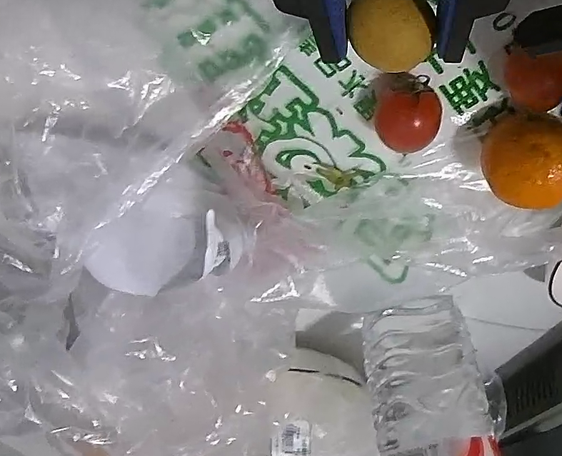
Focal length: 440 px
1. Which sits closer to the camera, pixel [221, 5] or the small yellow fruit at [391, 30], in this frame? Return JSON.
{"result": "small yellow fruit at [391, 30]"}
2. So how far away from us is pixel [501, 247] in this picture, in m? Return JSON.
{"result_m": 0.186}
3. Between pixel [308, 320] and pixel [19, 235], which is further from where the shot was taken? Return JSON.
{"result": "pixel [308, 320]"}
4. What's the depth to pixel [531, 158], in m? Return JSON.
{"result_m": 0.146}
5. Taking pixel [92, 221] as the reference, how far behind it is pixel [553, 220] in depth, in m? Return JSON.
{"result_m": 0.031}
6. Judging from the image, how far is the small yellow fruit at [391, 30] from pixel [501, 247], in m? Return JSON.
{"result_m": 0.128}
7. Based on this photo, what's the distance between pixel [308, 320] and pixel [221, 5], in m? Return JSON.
{"result_m": 0.229}
